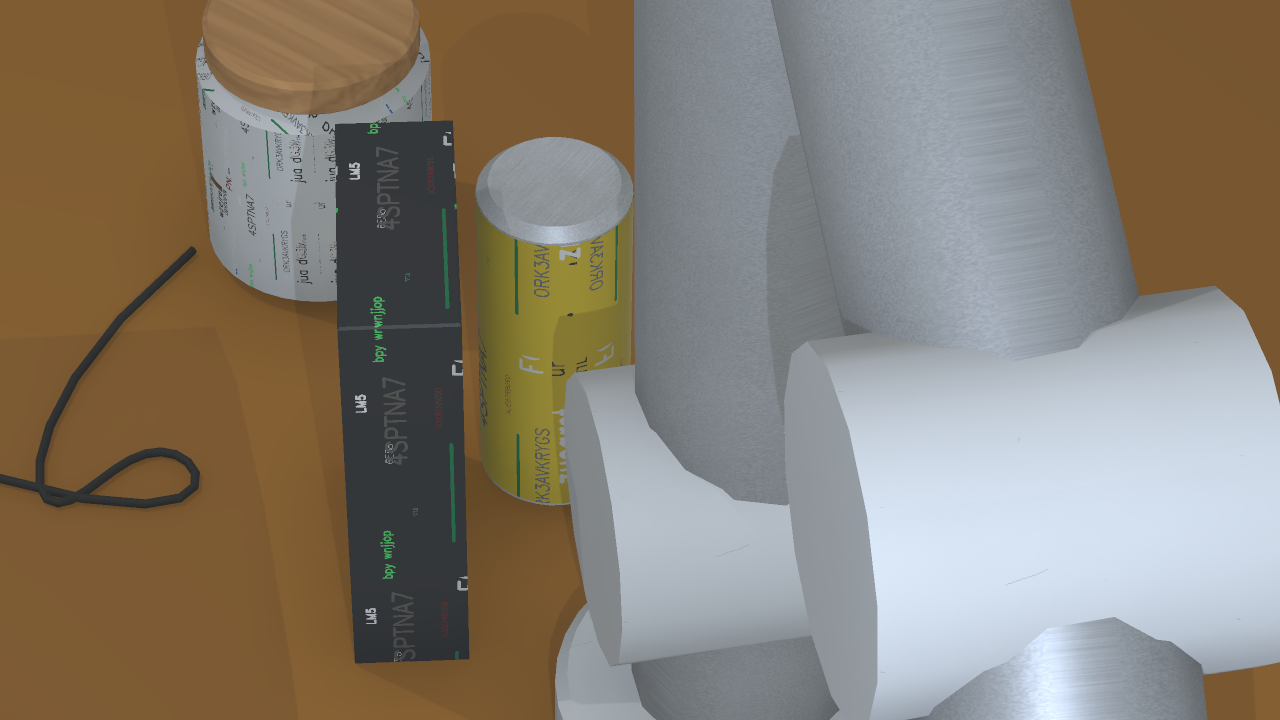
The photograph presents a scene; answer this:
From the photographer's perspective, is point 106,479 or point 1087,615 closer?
point 1087,615

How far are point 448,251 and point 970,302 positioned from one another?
0.38 metres

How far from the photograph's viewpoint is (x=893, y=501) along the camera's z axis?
3.019 feet

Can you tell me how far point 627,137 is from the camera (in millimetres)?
1579

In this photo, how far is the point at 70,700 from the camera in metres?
1.37

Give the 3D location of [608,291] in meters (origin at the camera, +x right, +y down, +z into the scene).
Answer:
(-0.011, -0.023, 1.370)

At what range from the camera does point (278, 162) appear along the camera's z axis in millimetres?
1456

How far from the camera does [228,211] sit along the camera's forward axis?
149.0 cm

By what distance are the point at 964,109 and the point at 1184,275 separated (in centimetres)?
58.9

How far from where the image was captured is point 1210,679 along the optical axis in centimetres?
138.5

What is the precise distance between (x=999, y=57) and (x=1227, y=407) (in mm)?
99

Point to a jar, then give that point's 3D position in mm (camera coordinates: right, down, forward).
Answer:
(288, 121), at (-125, -85, 1445)

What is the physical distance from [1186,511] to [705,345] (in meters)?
0.29

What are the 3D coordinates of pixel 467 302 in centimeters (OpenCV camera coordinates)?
(-6.4, -2.1, 151.2)

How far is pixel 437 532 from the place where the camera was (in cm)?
134.0

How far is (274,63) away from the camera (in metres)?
1.44

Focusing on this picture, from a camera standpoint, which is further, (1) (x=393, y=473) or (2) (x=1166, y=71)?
(2) (x=1166, y=71)

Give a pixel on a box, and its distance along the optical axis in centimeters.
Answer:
[402,389], 129.2 centimeters

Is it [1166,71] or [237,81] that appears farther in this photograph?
[1166,71]
